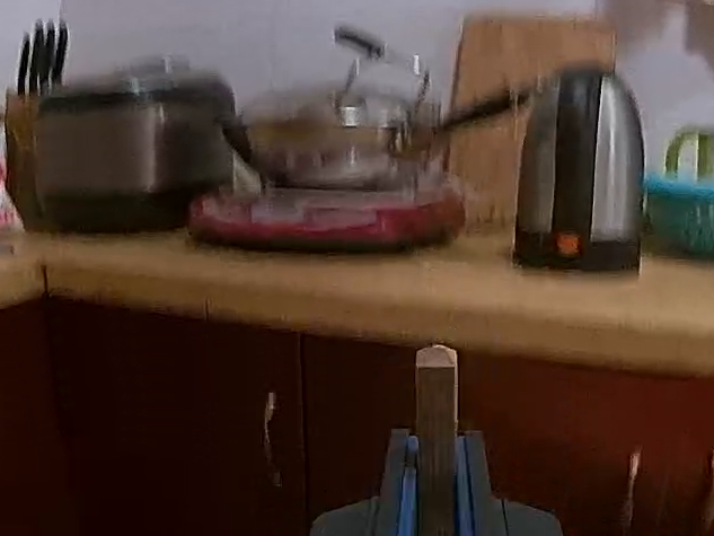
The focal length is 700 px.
Which way should the wrist camera pan, left or right, to bring the kettle to the middle of the image? -> right
Which way should the camera pan to bring the kettle to the centre of the view, left or right? -> right
